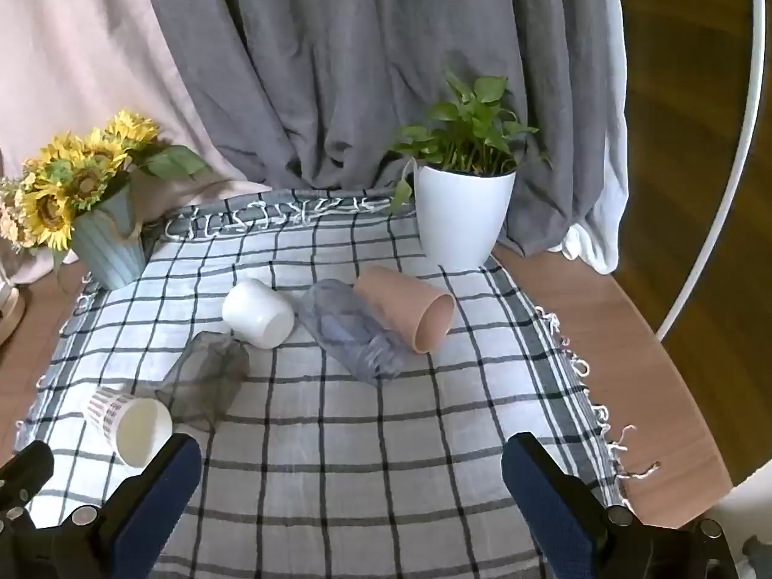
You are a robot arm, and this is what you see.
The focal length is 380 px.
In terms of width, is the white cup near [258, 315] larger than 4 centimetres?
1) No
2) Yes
2
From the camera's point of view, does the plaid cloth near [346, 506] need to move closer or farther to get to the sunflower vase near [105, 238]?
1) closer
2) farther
2
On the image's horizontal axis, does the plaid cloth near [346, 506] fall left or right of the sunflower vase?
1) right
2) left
1
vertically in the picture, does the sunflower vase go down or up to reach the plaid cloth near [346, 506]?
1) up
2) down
2
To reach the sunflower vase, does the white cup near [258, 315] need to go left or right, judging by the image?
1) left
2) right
1
